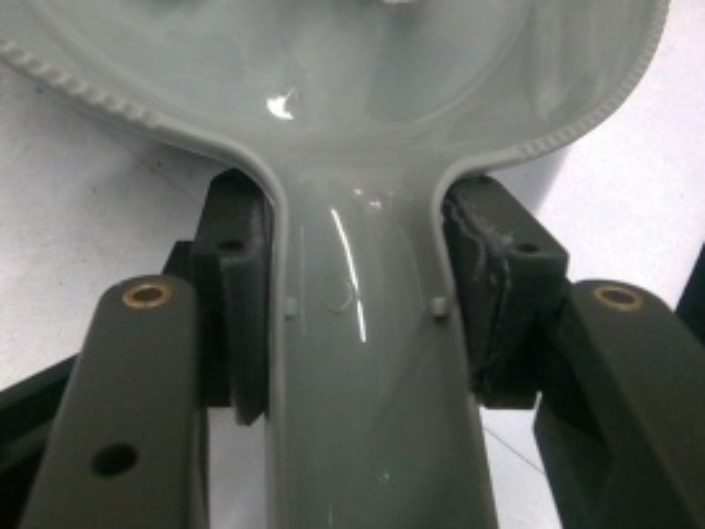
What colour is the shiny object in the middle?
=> The shiny object is grey with a slight greenish tint.
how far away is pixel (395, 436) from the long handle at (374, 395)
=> 0.7 centimeters
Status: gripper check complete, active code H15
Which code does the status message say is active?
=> H15
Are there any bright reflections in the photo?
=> Yes, small bright glare spots and streaks
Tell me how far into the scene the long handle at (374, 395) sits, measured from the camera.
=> 8.4 centimeters
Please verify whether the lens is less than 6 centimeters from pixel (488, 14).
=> No
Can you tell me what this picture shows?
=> A gripper's two dark jaws are on either side of the neck of a glossy grey object with a wide, ridged-edged part and a handle, above a pale surface.
